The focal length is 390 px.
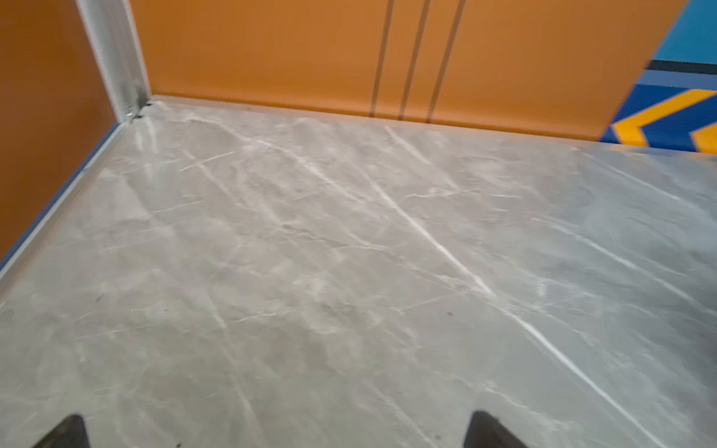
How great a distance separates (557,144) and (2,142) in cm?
57.7

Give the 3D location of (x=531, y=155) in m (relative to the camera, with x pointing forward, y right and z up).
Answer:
(0.480, 0.185, 0.073)

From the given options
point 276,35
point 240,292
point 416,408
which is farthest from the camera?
point 276,35

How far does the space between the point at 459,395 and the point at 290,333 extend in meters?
0.122

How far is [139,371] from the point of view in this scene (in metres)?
0.251

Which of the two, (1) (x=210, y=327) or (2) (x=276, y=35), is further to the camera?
(2) (x=276, y=35)

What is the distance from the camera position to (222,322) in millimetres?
287

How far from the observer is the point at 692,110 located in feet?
1.709

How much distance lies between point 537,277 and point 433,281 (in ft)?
0.287

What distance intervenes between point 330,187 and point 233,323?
0.171 meters

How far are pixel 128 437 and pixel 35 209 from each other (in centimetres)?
25.3

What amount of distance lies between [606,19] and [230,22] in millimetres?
406

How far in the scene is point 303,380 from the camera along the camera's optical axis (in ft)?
0.888

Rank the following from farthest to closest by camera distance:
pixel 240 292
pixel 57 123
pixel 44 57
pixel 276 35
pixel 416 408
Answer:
pixel 276 35
pixel 57 123
pixel 44 57
pixel 240 292
pixel 416 408

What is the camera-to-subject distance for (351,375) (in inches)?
10.97

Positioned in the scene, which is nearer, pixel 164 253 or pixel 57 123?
pixel 164 253

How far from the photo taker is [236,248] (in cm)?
33.5

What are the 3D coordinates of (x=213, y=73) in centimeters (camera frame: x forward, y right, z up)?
(49.2, -19.8, 19.1)

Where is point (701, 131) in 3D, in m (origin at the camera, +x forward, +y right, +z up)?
(0.538, 0.384, 0.102)

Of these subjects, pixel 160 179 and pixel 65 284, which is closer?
pixel 65 284

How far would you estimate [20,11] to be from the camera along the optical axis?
301 mm

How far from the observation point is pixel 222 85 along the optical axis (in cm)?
50.3

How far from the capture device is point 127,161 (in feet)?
1.272
